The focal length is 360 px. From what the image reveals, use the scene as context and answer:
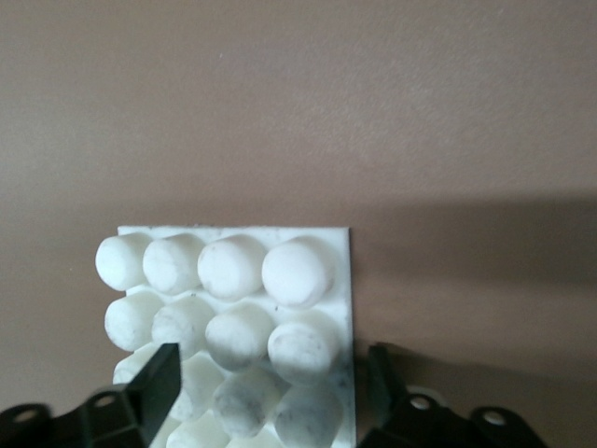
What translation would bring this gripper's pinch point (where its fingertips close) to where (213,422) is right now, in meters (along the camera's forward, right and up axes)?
(0.003, -0.030, -0.032)

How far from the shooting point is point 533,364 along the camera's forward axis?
0.128m

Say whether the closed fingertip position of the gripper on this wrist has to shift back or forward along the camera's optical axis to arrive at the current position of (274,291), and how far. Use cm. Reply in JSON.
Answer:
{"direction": "back", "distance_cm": 2.4}

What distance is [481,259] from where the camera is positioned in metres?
0.130

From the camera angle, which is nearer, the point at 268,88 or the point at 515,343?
the point at 515,343

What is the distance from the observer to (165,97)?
0.578 feet

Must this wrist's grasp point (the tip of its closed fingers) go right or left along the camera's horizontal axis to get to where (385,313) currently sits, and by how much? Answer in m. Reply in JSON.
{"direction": "right", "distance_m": 0.045}

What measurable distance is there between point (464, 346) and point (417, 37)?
0.115 meters

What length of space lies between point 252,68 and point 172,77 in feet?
0.147

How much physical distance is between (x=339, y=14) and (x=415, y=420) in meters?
0.142

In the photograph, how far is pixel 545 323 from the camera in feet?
0.408

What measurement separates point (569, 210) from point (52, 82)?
260 mm

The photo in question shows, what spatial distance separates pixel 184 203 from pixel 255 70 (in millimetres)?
72

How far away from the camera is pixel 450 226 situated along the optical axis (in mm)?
133

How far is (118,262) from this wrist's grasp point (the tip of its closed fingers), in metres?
0.087

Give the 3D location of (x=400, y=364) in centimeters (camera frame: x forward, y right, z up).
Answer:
(14.7, 4.1, -5.7)

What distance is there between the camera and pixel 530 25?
0.115 metres

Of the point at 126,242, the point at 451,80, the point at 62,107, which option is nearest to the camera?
the point at 451,80

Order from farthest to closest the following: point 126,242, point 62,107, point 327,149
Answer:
point 62,107 → point 126,242 → point 327,149

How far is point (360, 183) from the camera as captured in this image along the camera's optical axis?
0.144 meters

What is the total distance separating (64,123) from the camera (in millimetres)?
208

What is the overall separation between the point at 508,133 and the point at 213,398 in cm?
15.9

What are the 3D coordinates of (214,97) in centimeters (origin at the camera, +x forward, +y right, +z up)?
(16.5, -4.0, 5.9)

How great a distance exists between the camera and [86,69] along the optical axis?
7.68 inches

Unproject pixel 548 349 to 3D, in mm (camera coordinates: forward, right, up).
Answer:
(125, 87, -43)

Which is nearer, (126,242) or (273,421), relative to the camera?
(273,421)

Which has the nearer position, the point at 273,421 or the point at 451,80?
the point at 451,80
